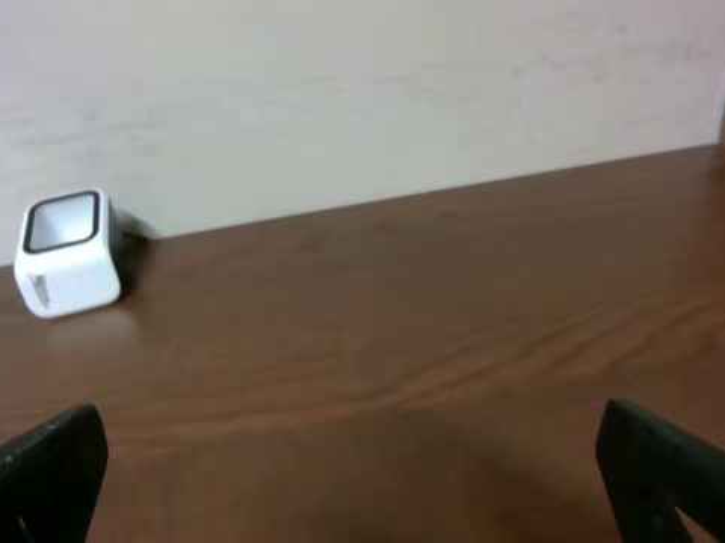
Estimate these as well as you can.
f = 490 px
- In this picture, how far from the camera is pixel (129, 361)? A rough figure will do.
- approximately 39 cm
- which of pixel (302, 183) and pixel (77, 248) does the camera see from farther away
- pixel (302, 183)
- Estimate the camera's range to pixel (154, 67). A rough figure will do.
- approximately 50 cm
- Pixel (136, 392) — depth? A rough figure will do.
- approximately 36 cm
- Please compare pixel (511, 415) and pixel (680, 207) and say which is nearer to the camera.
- pixel (511, 415)
